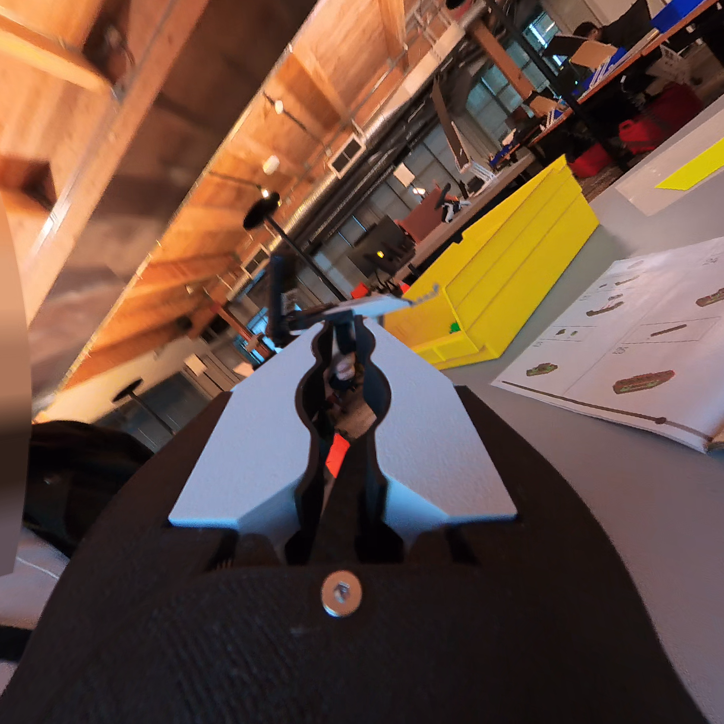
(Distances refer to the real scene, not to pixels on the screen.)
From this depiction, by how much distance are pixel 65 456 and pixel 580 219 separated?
0.647 meters

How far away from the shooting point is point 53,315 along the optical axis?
338.9 centimetres

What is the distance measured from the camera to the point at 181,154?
2.825 metres

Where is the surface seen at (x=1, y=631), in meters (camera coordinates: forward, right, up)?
(0.217, -0.229, -0.171)

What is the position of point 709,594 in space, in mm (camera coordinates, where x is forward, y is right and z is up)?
(127, 119, -80)

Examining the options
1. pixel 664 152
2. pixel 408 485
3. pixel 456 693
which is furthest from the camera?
pixel 664 152

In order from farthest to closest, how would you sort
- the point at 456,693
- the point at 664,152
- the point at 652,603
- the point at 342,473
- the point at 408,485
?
the point at 664,152, the point at 342,473, the point at 652,603, the point at 408,485, the point at 456,693

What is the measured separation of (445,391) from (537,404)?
213 mm

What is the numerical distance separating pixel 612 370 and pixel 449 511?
23.6 cm

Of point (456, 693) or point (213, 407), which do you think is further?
point (213, 407)

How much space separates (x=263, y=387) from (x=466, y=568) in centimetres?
6.4

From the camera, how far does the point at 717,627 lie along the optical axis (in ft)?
0.394

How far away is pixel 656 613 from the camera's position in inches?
5.26

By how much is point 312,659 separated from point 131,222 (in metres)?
4.140

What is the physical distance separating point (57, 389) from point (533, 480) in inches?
215.23

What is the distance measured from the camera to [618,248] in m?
0.378

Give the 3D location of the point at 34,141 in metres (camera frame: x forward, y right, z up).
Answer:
(2.556, -2.554, 1.724)

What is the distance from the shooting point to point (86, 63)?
232.1 cm

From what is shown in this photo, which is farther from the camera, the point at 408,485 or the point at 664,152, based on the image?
the point at 664,152

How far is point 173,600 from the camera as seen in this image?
5.0 cm

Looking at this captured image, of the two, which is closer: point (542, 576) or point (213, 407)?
point (542, 576)

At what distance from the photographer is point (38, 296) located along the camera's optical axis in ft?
10.235

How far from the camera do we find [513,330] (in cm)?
39.1
